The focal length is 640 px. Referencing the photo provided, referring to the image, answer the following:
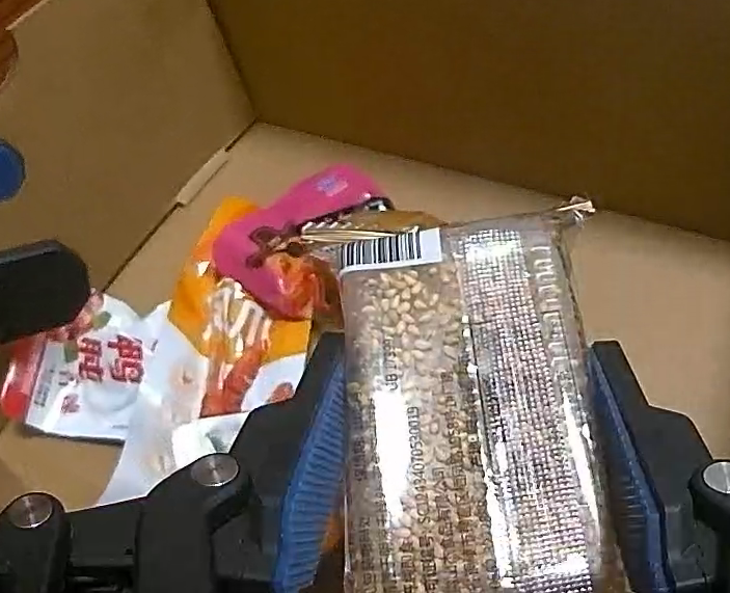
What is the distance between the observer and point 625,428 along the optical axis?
0.296ft

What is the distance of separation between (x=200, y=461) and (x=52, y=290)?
0.197 ft

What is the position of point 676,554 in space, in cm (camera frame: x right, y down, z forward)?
(3.7, 3.4, 6.8)

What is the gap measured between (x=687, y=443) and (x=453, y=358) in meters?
0.043

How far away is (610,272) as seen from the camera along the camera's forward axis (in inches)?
9.67

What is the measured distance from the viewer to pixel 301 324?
0.789 ft

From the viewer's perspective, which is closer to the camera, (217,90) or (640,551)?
(640,551)

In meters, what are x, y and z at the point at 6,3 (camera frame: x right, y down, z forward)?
(-0.512, -0.367, 0.715)

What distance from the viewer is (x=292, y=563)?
0.079 m

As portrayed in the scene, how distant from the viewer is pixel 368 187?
27.3 centimetres

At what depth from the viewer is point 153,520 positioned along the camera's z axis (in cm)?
7.7

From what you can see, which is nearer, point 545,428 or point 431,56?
point 545,428

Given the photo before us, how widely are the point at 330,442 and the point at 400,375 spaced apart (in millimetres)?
18

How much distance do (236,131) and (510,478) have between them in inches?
10.71

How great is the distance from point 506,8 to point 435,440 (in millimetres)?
174

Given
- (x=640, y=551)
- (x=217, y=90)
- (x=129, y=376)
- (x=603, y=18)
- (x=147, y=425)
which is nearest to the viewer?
(x=640, y=551)

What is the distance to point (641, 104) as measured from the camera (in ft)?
0.706

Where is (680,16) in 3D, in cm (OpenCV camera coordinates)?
(10.4, -9.2, 17.9)

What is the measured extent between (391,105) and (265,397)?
14.3 centimetres

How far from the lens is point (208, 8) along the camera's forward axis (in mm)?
287

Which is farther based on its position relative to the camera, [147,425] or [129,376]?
[129,376]

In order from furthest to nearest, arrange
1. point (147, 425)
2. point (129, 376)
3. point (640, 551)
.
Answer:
1. point (129, 376)
2. point (147, 425)
3. point (640, 551)

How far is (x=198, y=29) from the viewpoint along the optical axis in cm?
28.6
